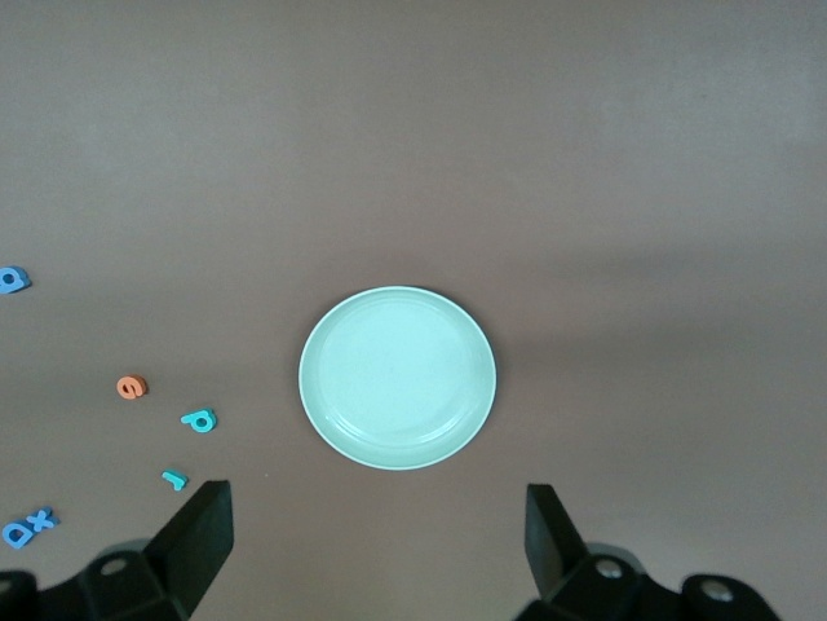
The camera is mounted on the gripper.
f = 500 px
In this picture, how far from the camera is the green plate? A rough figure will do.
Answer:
524 mm from the camera.
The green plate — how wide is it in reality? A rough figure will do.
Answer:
Roughly 200 mm.
